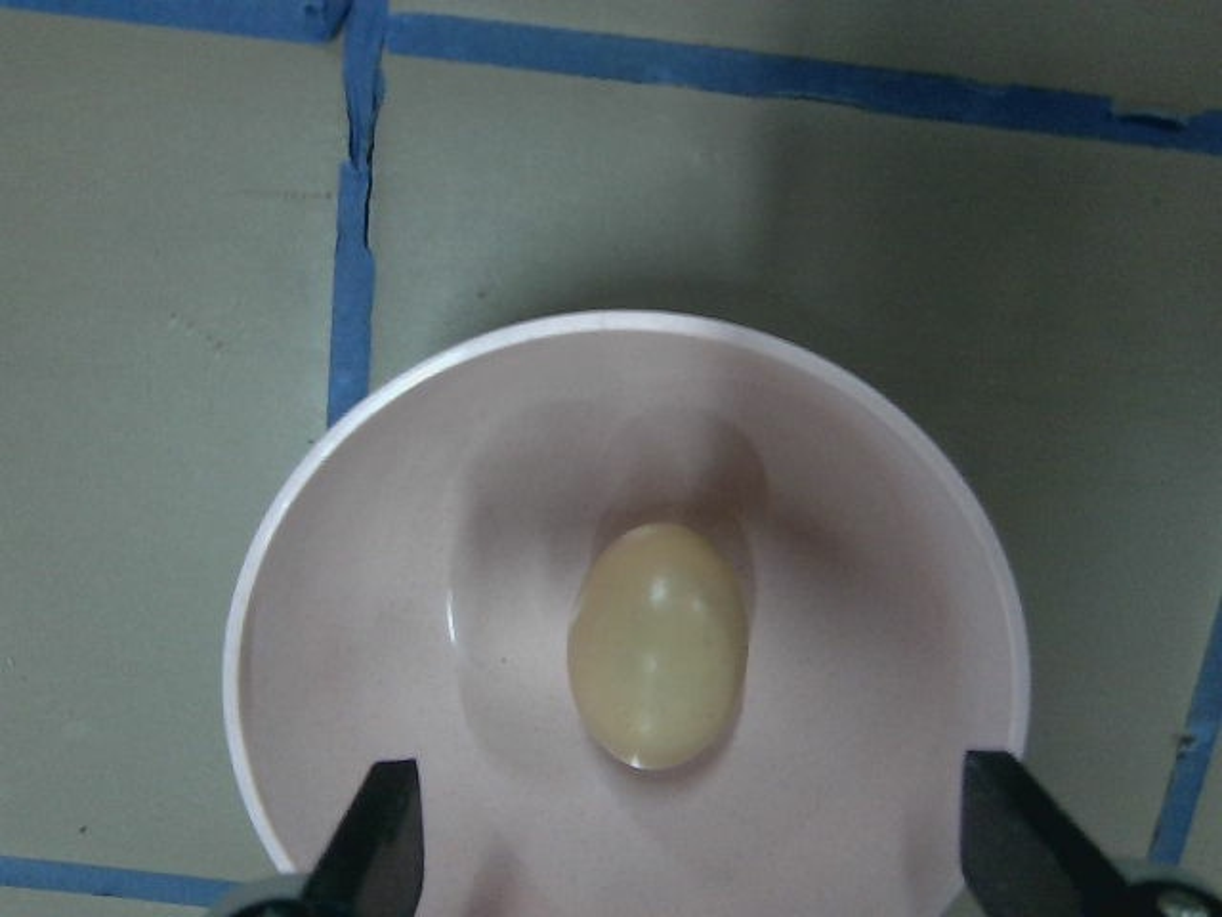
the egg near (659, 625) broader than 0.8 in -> Yes.
